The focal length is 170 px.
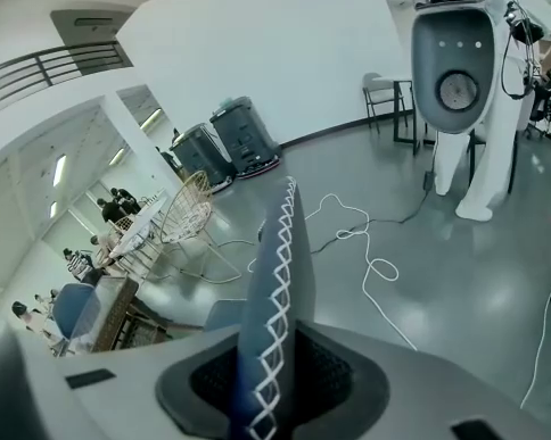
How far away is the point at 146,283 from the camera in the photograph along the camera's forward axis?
1.845 metres

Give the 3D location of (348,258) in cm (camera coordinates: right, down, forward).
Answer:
(44.5, 22.7, 97.2)

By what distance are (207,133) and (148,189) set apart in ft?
19.105

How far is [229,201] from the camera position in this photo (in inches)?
93.97

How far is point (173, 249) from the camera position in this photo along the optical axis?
2.126m

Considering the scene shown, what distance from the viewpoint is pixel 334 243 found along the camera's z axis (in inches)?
43.42

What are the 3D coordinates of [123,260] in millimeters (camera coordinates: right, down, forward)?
(-3222, 766, 2896)

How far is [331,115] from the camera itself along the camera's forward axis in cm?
260.1

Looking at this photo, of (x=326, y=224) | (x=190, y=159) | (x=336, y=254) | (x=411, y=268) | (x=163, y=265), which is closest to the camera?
(x=411, y=268)

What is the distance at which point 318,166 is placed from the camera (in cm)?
205.1

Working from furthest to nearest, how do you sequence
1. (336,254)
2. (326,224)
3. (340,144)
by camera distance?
(340,144) → (326,224) → (336,254)

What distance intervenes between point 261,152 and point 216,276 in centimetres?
183.0

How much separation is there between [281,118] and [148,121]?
501.2cm

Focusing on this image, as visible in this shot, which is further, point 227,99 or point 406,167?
point 227,99

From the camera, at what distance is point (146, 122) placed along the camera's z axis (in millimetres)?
4710

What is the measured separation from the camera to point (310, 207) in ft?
4.960

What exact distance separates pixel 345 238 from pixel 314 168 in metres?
1.197

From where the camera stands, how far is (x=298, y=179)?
1.996 metres

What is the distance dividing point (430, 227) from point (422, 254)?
0.224 m

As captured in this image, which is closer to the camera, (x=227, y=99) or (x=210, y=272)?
(x=210, y=272)

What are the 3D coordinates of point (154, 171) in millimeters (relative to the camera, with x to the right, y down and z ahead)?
(-2047, -878, 2591)

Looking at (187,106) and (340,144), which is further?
(187,106)

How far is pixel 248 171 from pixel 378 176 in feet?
6.037
